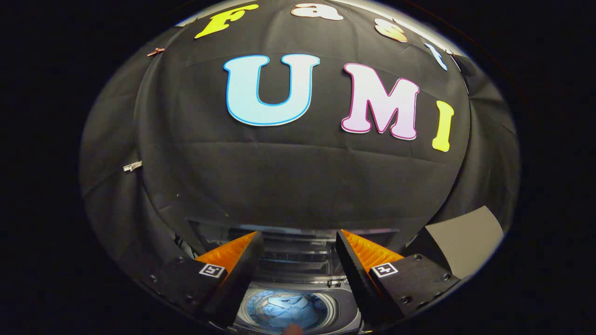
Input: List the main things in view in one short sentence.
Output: In view are colourful cut-out letters, a black cloth backdrop, two gripper fingers with square markers, a small clip at the left and a pale flat piece at the lower right.
Input: In this image, which is closer: the spot at (277,76) or the spot at (219,213)? Return JSON.
Output: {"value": "spot at (277,76)"}
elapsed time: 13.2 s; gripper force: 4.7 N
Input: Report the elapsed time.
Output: The elapsed time is 13.2 s.
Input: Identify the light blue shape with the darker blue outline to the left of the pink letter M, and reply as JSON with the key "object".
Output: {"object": "letter U"}
Input: Say the depth of the black cloth wall at (298,177). In centimeters, please. Return JSON.
Output: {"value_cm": 57.5}
Input: How far does the camera sit from the spot at (394,203)? In centimeters, please. Return JSON.
Output: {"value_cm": 65.2}
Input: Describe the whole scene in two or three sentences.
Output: A fisheye view shows a black cloth backdrop decorated with colourful cut-out letters, with large letters spelling UMI below a row of smaller ones. Two gripper fingers with orange parts and square black-and-white markers reach in from the bottom. A pale, flat piece sits at the lower right, and the corners of the image are black.
Input: Based on this photo, what's the distance between the spot at (359,72) and the black cloth wall at (298,177)? In centimeters, please. Return JSON.
Output: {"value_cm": 53.1}
